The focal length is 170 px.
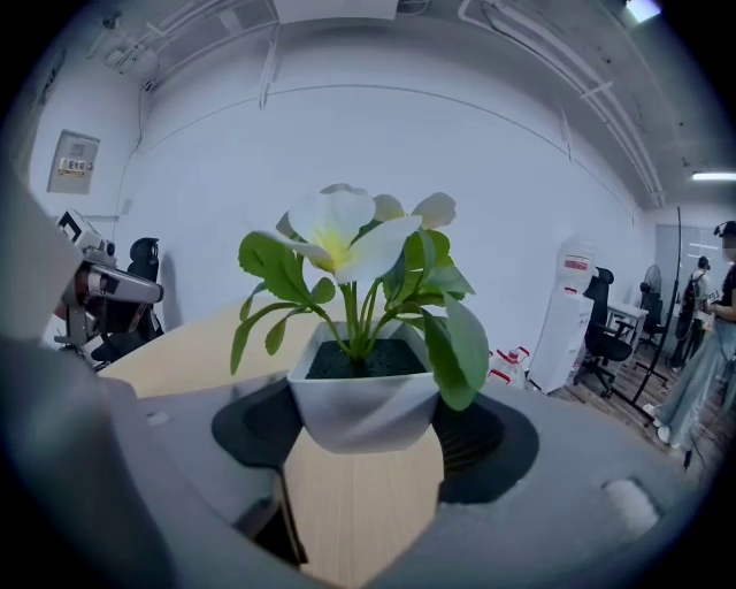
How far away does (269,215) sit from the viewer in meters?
0.865

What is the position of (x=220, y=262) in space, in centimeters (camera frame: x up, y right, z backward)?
(17.3, -93.7, -90.8)

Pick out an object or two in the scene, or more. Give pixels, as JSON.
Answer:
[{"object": "small white square pot", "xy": [366, 396]}]

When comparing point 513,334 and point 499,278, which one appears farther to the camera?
point 513,334

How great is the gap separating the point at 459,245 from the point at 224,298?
59.34 inches

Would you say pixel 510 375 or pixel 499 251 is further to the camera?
pixel 499 251

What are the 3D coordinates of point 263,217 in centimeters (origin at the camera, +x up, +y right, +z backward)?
(41.0, -59.0, -86.6)

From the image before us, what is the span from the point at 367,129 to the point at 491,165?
79.6cm

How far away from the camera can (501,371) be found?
798 millimetres

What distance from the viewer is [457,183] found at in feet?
2.804

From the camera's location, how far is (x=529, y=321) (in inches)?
42.15

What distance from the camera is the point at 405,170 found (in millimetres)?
837

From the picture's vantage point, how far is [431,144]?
2.625ft

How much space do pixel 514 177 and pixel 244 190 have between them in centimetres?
172.1

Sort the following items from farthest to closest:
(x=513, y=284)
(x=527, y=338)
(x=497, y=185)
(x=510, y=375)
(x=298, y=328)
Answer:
(x=527, y=338)
(x=513, y=284)
(x=497, y=185)
(x=510, y=375)
(x=298, y=328)

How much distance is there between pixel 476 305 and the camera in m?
1.019

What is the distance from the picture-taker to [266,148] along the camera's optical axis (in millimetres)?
773

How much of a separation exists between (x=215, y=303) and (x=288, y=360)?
1.016m
